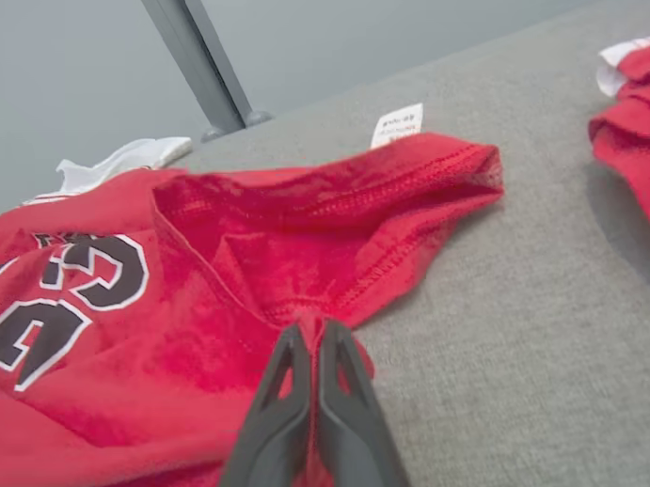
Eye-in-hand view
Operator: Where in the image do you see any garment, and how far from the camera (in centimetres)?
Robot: (231, 294), 16.3 centimetres
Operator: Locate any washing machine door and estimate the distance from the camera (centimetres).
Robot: I'd need a view that shows the washing machine door, and this one doesn't.
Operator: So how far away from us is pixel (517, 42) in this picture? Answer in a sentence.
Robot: That's 31.1 centimetres.
